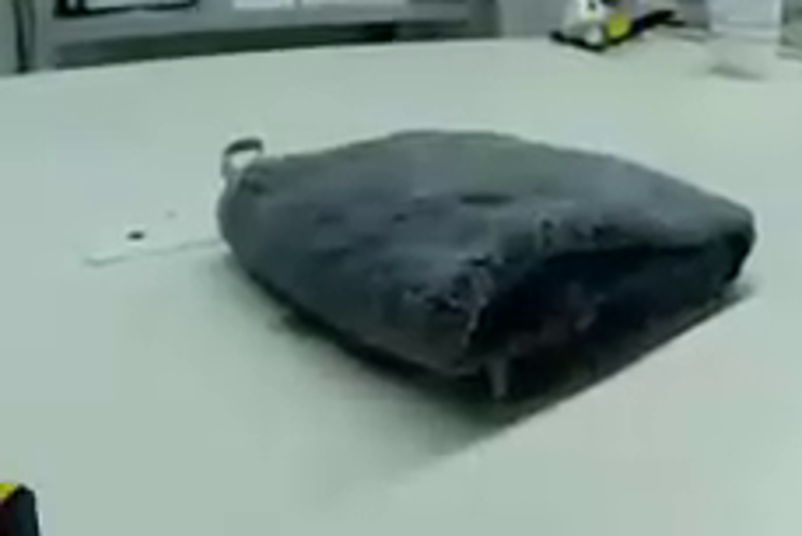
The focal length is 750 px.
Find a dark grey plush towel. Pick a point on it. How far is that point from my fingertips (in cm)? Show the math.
Where the fingertips would meet: at (448, 461), depth ≈ 12.4 cm
Dark grey plush towel: at (499, 260), depth ≈ 23.3 cm
Forward = object depth - fingertip depth = 23.3 - 12.4 = 10.9 cm
Right of the fingertips ≈ 1.4 cm
Down from the fingertips ≈ -2.3 cm
Distance = sqrt(forward^2 + right^2 + down^2) = sqrt(10.9^2 + 1.4^2 + (-2.3)^2) = 11.2 cm
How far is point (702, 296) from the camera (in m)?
0.318
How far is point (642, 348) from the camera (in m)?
0.290
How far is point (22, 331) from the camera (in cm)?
26.2
